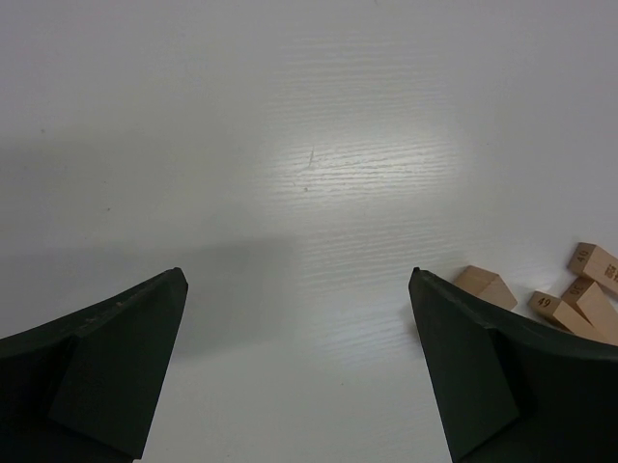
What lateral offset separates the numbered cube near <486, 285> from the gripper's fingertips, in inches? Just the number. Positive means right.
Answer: +5.0
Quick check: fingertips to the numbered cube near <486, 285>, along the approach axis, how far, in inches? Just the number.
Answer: 2.2
